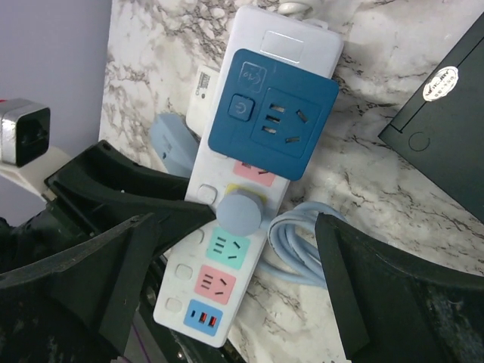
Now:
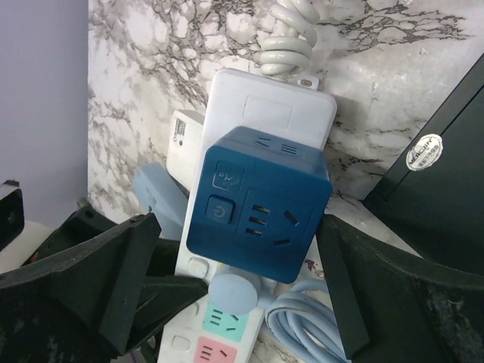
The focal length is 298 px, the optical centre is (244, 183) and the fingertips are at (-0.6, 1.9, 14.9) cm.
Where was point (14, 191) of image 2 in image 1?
[44, 109]
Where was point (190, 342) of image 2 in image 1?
[192, 270]
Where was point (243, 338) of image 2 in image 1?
[243, 266]
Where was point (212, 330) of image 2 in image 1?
[214, 258]
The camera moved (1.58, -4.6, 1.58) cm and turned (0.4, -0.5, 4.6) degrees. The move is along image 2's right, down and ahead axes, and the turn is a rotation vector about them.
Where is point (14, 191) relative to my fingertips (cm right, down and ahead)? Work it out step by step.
Match in image 1: (44, 109)
Lens distortion: small
With the camera's turn undone = (44, 109) rotated by (-0.4, 0.5, -4.6) degrees = (43, 128)
Shift in y = 128 − 191 = -63 px
Pixels from centre = 128 − 183 = -55 px
Depth = (focal length × move down − pixels from centre × move ahead) ÷ shift = (298 × (-4.6) − (-55) × 1.58) ÷ (-63) = (-1370.8 − (-86.9)) ÷ (-63) = -1283.9 ÷ (-63) = 20.4 cm
Right of the camera ≈ -16.0 cm
Down from the camera ≈ 0.6 cm
From the fingertips = (right, down, depth) − fingertips = (-16.0, 0.6, 20.4) − (-0.6, 1.9, 14.9) = (-15.4, -1.3, 5.5) cm
Is that point where the fingertips would close? no
